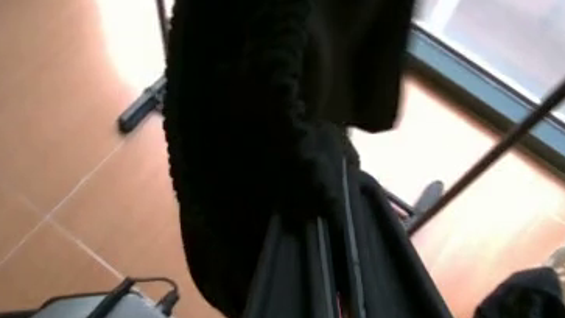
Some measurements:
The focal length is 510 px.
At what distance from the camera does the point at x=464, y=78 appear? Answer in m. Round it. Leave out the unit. 1.5
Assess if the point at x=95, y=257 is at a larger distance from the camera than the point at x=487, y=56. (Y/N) N
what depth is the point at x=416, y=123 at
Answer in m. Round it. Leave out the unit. 1.4
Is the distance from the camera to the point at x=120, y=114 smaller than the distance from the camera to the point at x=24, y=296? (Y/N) N
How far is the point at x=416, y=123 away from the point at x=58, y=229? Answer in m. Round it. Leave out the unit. 1.0
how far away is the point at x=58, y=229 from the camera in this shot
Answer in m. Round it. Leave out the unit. 1.2
